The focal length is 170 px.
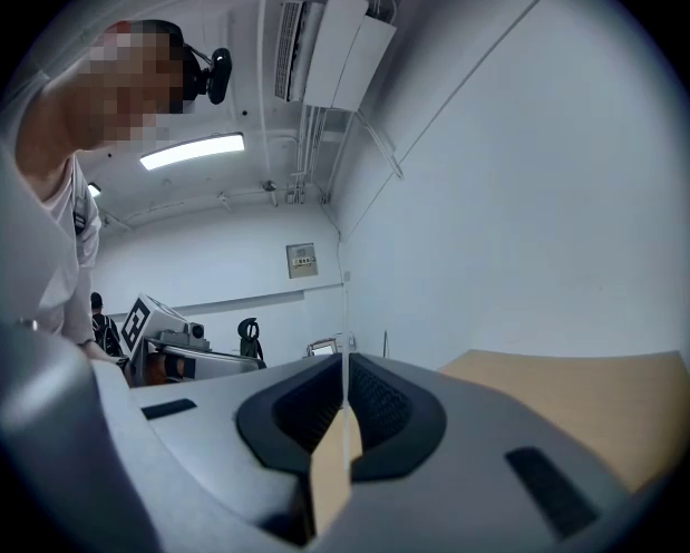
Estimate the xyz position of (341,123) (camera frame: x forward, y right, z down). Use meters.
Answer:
(1.635, -0.039, -1.878)

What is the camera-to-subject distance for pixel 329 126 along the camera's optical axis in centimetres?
162.7

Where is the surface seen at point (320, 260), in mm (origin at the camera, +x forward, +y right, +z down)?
(2633, -388, -256)

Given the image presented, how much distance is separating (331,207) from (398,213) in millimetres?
1837

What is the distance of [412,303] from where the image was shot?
125.5 cm

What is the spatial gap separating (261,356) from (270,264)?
163.6 cm

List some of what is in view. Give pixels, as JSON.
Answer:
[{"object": "edge-on card", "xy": [346, 316]}]

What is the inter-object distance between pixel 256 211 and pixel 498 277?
3.043m

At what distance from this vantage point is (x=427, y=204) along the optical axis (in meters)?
0.959

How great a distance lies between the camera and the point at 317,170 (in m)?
2.224

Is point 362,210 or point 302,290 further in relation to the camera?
point 302,290

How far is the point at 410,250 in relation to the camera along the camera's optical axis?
3.928 ft

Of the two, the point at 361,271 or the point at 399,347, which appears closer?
the point at 399,347

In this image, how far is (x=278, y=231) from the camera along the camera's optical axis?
2522 millimetres

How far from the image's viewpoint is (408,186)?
1.079 meters

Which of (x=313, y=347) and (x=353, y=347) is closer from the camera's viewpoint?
(x=313, y=347)

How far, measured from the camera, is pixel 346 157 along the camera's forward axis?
187.0cm

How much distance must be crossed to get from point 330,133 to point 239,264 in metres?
2.189
